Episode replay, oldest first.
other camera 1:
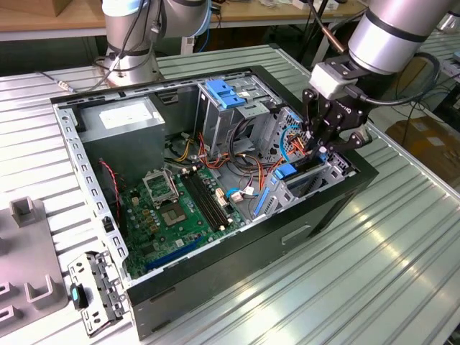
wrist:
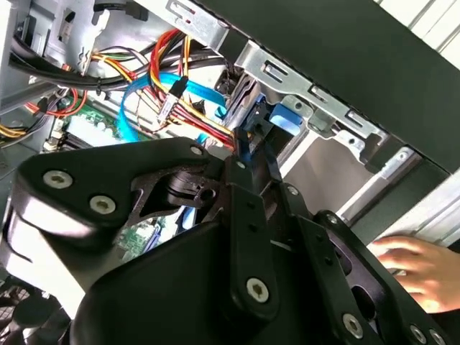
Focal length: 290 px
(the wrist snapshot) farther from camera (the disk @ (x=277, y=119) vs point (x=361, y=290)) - The disk @ (x=277, y=119)
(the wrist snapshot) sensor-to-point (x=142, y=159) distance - 9.1 cm
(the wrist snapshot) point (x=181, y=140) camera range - 11.4 cm
